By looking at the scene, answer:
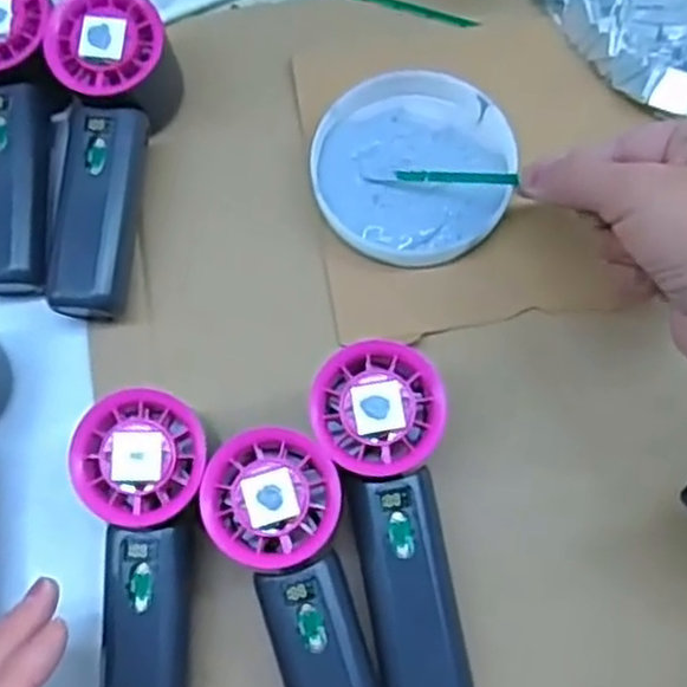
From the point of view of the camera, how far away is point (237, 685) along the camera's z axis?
0.362 metres

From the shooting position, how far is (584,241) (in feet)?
1.336

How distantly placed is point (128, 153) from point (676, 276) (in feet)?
0.851

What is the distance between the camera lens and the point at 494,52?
0.456m

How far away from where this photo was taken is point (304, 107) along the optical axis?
17.71 inches

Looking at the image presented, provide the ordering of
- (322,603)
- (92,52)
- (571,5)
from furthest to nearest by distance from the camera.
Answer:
(571,5) → (92,52) → (322,603)

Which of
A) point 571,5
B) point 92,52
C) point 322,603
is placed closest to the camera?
point 322,603

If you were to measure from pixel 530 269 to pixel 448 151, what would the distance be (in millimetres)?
75

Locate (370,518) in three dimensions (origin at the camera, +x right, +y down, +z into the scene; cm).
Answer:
(1.2, 7.4, 34.8)

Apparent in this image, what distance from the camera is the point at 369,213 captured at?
1.383 feet

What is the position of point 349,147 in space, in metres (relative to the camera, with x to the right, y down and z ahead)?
(0.003, -0.100, 0.434)

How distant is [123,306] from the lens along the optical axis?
0.407 metres

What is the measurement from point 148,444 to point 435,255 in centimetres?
17.0

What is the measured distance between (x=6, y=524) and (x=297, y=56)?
28.3 centimetres

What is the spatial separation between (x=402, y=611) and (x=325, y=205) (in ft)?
0.656

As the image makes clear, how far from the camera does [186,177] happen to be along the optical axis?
440 mm

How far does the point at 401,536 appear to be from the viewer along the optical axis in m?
0.351

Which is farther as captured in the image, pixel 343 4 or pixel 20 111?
pixel 343 4

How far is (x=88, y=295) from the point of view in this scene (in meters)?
0.395

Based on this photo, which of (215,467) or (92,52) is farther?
(92,52)

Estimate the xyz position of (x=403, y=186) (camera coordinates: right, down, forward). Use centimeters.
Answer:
(3.1, -7.9, 42.7)

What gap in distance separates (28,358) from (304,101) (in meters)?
0.196

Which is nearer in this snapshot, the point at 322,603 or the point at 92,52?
the point at 322,603
